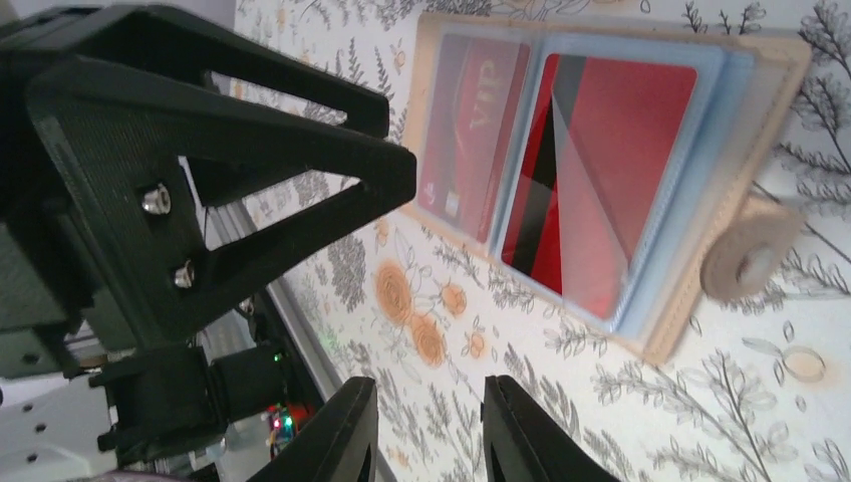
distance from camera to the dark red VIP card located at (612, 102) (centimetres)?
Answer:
14.2 centimetres
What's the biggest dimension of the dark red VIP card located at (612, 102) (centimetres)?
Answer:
8.5 centimetres
